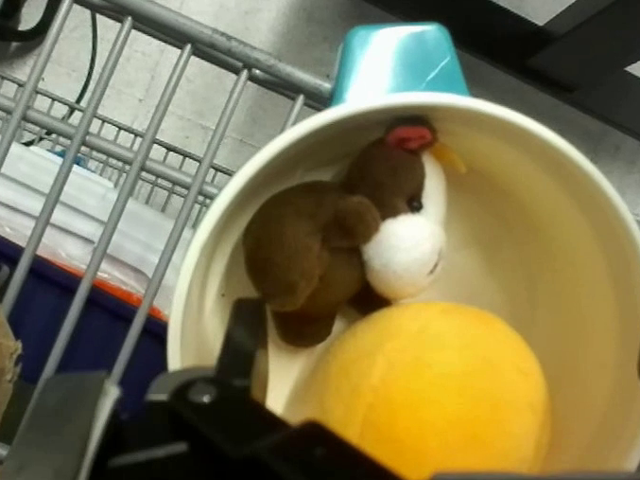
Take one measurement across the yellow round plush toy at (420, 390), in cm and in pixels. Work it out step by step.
True size ≈ 7.0 cm
Opposite edges: (293, 401), (544, 381)
Size in the image = sqrt((544 - 293)^2 + (401 - 381)^2) = 252 px
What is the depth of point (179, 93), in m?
0.932
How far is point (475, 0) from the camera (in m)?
0.877
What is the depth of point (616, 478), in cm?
9.9
